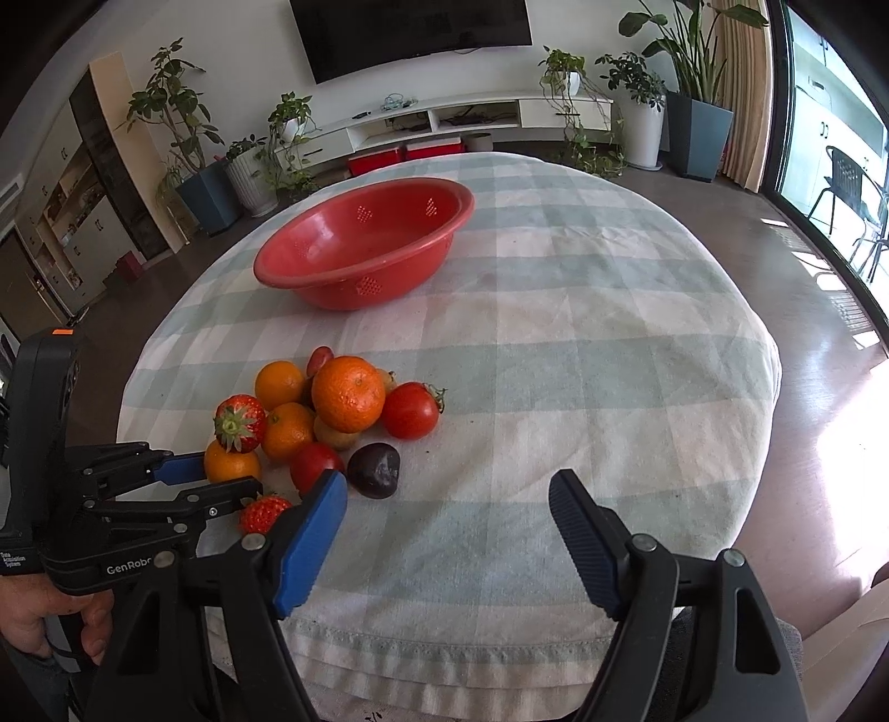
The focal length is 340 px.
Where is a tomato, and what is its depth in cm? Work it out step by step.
Pixel: (410, 411)
Opposite edges: (403, 440), (421, 382)
Span in the image = √((421 - 403)² + (440 - 382)²) = 61 px
Real span ≈ 3.3 cm
Distance from the camera = focal length × real span / span in the image = 340 × 3.3 / 61 = 18.4 cm
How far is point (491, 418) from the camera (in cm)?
19.3
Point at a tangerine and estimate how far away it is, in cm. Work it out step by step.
Pixel: (347, 395)
Opposite edges: (342, 433), (354, 356)
Span in the image = √((354 - 342)² + (433 - 356)²) = 78 px
Real span ≈ 3.9 cm
Distance from the camera = focal length × real span / span in the image = 340 × 3.9 / 78 = 17.0 cm
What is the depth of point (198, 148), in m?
1.50
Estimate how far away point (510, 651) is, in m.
0.11
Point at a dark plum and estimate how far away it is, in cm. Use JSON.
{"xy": [375, 470], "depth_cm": 16.4}
